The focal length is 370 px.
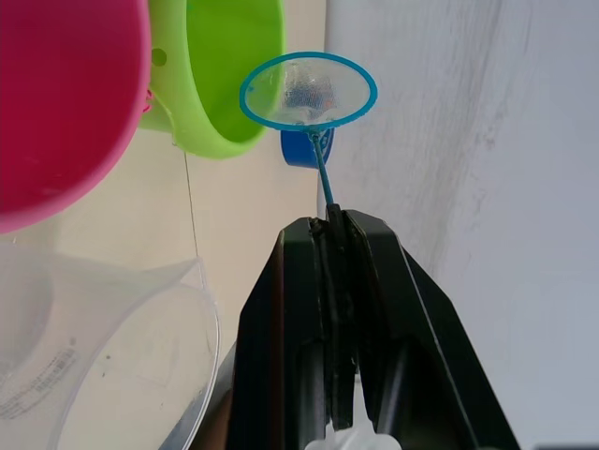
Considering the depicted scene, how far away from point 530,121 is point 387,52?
0.248 meters

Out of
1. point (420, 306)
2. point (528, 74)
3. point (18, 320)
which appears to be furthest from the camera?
point (528, 74)

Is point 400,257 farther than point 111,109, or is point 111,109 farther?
point 111,109

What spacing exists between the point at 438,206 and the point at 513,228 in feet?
0.417

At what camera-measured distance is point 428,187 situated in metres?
0.666

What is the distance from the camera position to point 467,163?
24.29 inches

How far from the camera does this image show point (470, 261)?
2.220 ft

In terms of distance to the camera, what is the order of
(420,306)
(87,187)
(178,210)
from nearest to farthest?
(420,306) < (87,187) < (178,210)

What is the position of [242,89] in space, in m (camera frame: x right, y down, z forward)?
(-0.027, -0.062, 0.171)

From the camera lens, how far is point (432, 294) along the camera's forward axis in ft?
0.210

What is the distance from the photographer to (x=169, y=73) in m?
0.163

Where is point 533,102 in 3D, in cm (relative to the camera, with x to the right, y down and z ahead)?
(34.7, -17.7, 53.6)

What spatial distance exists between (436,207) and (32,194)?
0.650 meters

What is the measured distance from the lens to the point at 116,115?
13.6cm

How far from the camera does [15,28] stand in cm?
14.2

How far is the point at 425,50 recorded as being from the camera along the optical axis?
1.893ft

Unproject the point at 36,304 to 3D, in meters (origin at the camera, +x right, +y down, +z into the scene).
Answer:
(-0.145, 0.045, 0.199)

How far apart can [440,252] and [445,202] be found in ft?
0.336

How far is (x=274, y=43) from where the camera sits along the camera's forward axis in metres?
0.241

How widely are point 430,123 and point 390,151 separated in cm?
8.4

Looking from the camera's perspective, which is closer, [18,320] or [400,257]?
[400,257]

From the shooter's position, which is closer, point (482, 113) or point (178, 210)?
point (178, 210)

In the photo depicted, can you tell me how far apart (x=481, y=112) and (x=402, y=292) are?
609mm
